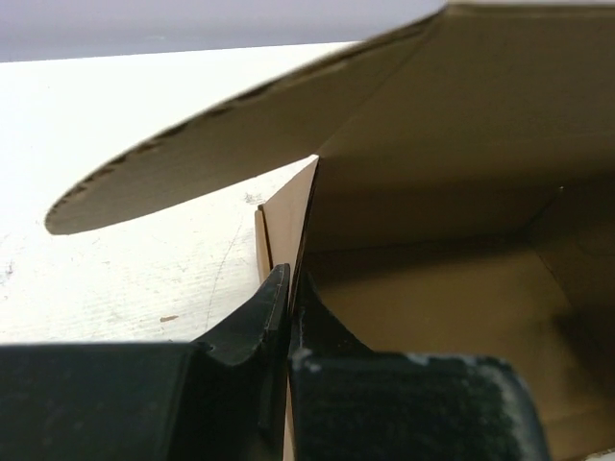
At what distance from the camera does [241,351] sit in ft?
0.228

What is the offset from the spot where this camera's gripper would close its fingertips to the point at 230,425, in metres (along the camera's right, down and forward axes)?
(-0.006, 0.010, -0.096)

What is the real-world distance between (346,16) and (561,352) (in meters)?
0.499

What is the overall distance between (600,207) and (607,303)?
7.4 cm

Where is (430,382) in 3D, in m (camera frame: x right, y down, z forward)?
(0.010, 0.012, 0.031)

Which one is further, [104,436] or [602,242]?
[602,242]

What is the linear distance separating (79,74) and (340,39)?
14.14 inches

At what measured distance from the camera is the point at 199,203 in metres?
0.335

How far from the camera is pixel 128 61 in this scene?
444 mm

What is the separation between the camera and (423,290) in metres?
0.307

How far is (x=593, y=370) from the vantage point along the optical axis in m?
0.287

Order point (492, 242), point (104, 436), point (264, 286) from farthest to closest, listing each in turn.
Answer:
point (492, 242), point (264, 286), point (104, 436)

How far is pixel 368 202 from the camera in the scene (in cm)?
24.8

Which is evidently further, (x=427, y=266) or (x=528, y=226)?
(x=528, y=226)

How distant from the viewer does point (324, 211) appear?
0.248 m

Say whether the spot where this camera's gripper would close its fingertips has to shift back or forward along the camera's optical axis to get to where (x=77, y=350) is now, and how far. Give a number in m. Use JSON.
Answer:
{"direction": "back", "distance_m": 0.116}

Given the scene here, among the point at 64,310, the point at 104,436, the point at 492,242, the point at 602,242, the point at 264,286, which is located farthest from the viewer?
the point at 492,242

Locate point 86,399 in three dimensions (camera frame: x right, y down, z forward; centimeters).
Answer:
(-1.8, 1.3, 3.0)

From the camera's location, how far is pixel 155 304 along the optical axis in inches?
10.82

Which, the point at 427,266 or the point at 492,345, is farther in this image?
the point at 427,266

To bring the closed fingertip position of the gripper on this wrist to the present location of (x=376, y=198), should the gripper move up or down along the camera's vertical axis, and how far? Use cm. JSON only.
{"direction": "up", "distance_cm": 4.1}

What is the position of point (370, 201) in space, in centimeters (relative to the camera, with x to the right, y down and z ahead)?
(4.2, -2.2, 24.6)

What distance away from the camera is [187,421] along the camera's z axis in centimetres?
3.6

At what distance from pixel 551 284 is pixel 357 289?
0.175 metres

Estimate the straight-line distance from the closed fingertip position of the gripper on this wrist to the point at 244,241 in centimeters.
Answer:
17.4

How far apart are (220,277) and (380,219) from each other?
0.130 metres

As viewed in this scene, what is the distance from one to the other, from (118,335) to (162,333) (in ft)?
0.097
